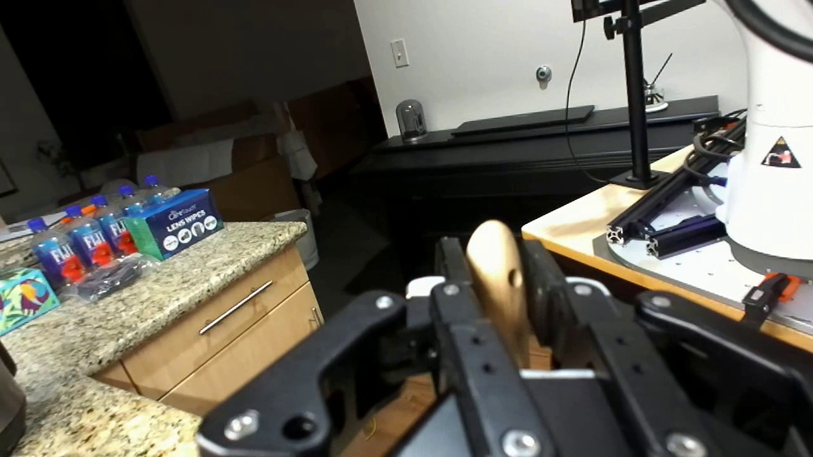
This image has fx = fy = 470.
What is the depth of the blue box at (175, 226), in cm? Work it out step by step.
Real size ≈ 12.3 cm
Edge pixels: (164, 202), (186, 248)
Size in the image = √((186 − 164)² + (248 − 202)²) = 51 px
Depth = focal length × real size ÷ size in the image = 470 × 12.3 ÷ 51 = 113.4 cm
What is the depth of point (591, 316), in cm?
11.4
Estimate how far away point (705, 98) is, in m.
1.52
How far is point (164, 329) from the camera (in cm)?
88.3
